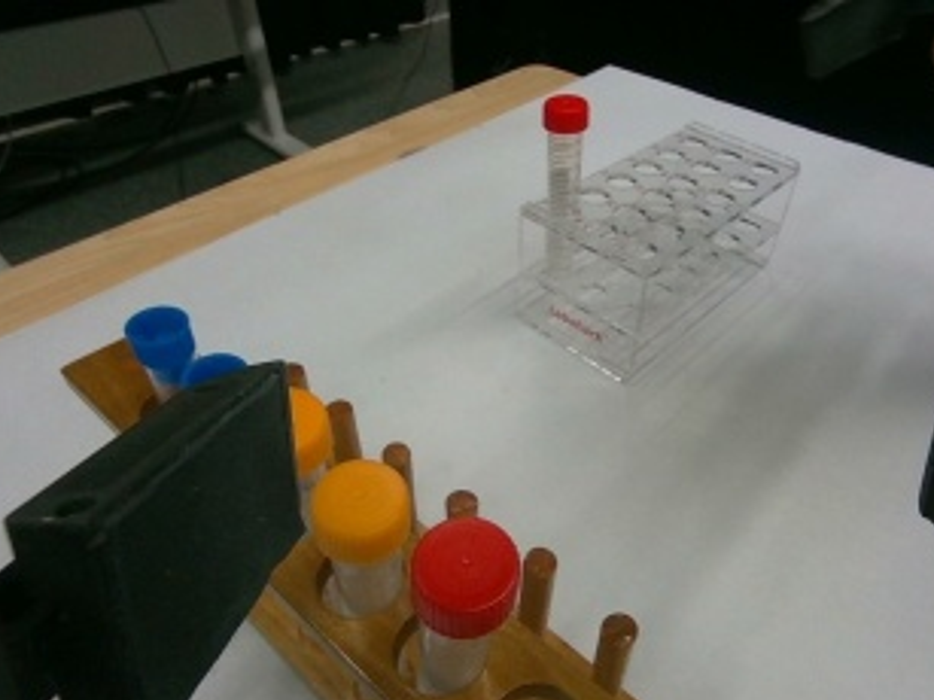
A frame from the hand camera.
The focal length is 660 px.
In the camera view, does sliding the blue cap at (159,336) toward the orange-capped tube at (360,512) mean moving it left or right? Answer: right
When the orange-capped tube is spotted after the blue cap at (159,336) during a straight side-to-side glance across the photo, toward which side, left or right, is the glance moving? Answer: right
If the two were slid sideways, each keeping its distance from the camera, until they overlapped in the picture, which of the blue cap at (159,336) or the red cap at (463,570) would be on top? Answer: the red cap
